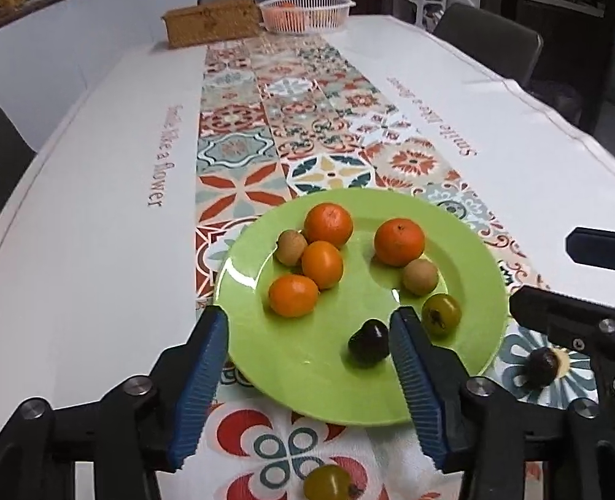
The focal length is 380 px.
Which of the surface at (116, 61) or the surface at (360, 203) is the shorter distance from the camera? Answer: surface at (360, 203)
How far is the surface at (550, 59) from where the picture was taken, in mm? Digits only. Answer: 1771
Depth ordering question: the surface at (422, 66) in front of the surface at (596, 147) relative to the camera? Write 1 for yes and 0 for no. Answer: 0
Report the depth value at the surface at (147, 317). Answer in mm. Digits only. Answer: 287
